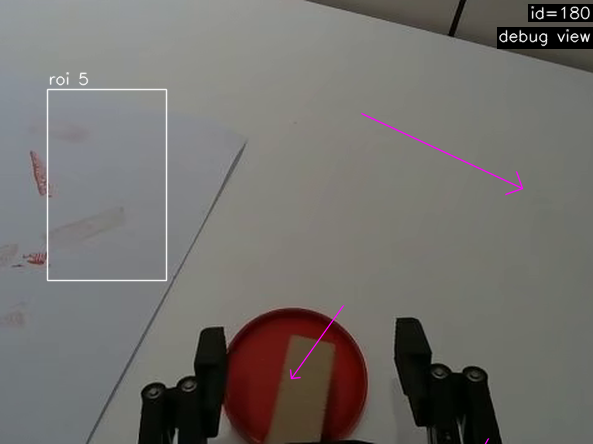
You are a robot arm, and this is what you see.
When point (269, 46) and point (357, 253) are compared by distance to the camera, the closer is point (357, 253).
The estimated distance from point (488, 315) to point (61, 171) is 254 mm.
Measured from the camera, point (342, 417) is 216 mm away.
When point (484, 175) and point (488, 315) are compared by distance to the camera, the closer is point (488, 315).
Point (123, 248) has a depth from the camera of 264 mm.
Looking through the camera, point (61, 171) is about 290 mm away.
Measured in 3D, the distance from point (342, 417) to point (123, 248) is 142 mm.
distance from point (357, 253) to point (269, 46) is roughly 184 mm
